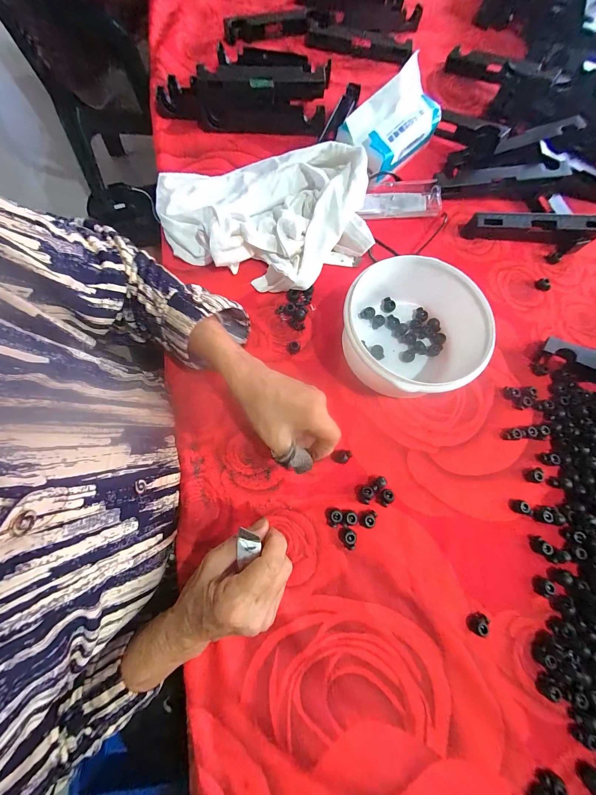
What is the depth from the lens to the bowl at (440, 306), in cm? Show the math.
Edge pixels: (342, 328), (495, 328)
Actual size across the line of sight ≈ 18.4 cm
Size in the image = 495 - 342 = 153 px
Focal length ≈ 280 px
Depth = focal length * actual size / size in the image = 280 * 18.4 / 153 = 33.7 cm
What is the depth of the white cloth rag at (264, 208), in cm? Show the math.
Edge pixels: (160, 225), (367, 185)
Actual size across the line of sight ≈ 29.0 cm
Size in the image = sqrt((367 - 160)^2 + (225 - 185)^2) = 211 px
Depth = focal length * actual size / size in the image = 280 * 29.0 / 211 = 38.5 cm
